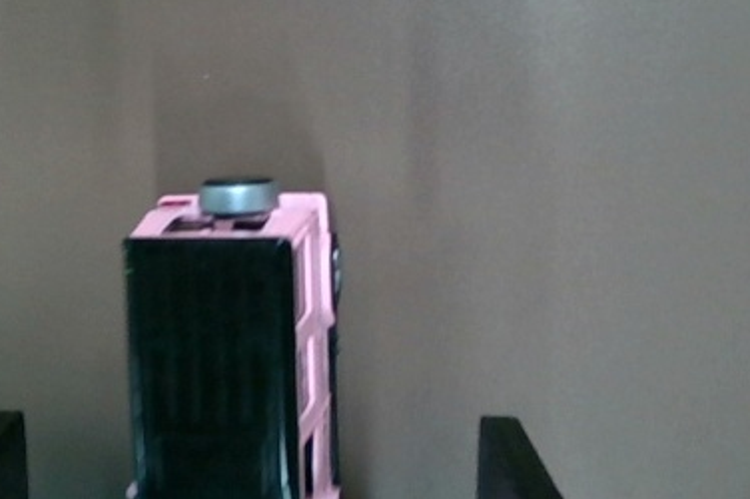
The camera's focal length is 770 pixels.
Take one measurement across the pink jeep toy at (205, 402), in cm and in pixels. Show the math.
Actual size: about 4.9 cm
Edges: (132, 404), (334, 401)
Size in pixels = sqrt((334 - 132)^2 + (404 - 401)^2) = 202 px
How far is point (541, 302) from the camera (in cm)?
21.4
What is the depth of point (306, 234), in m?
0.182
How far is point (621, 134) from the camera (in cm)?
20.9
